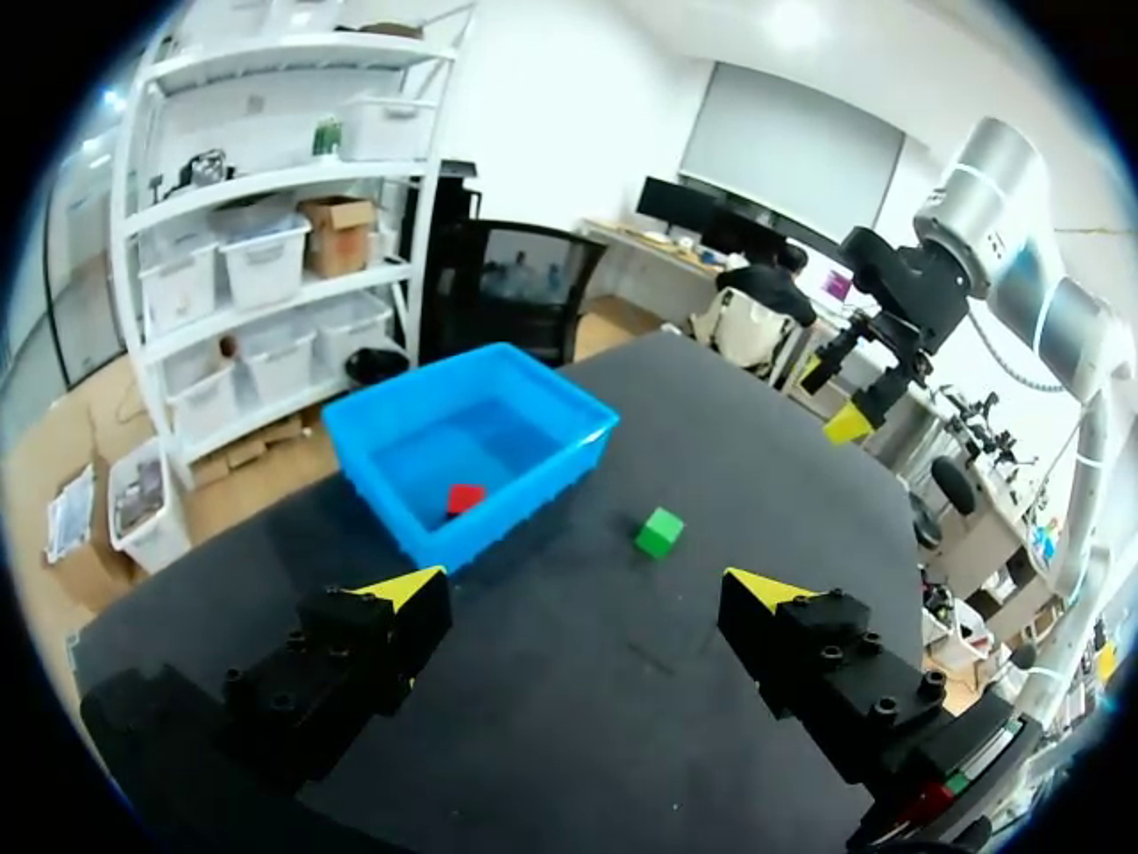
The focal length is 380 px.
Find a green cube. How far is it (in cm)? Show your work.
Location: (662, 529)
Endpoints: (648, 552), (672, 515)
Apparent size = sqrt((672 - 648)**2 + (552 - 515)**2) = 44 px
Real size ~ 4.1 cm
Distance from the camera = focal length * real size / apparent size = 380 * 4.1 / 44 = 35.4 cm
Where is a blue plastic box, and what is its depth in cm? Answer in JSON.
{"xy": [484, 417], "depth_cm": 41.6}
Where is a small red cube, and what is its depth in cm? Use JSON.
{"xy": [459, 497], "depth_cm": 28.9}
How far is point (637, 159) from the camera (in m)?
2.53
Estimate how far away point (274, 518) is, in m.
0.24
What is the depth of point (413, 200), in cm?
132.7
